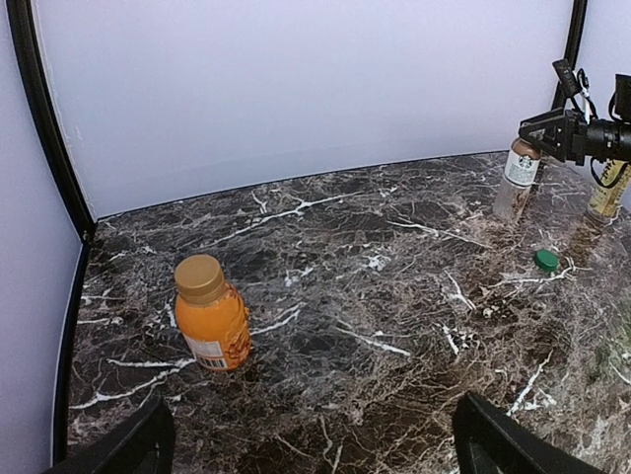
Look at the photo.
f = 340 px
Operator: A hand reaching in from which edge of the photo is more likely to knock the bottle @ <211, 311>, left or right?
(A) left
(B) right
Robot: (A) left
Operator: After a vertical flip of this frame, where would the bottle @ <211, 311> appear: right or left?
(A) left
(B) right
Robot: (A) left
